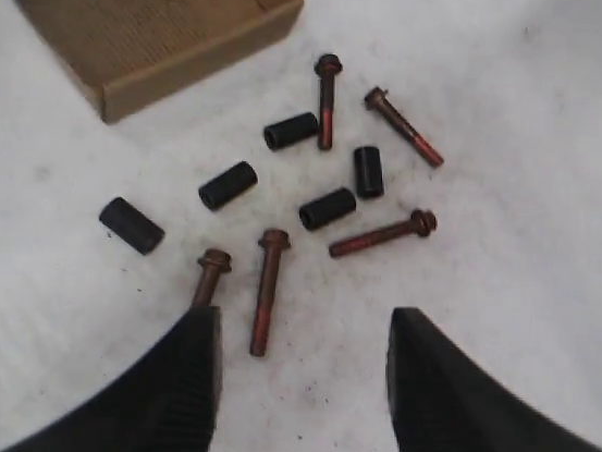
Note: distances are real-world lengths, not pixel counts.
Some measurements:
The Euclidean distance from pixel 106,316 to pixel 212,369 measures 19.8 cm.
Of pixel 285,404 and pixel 212,369, the more remote from the camera is pixel 285,404.
In the comparison between pixel 106,316 and pixel 435,126, the closer to the camera is pixel 106,316.
Of pixel 20,232 and pixel 459,279, the one farther from the camera is pixel 459,279.
The range from the camera to pixel 226,194 is 32.1 cm.
As the crow flies, pixel 20,232 to pixel 435,126 is 28.3 cm.
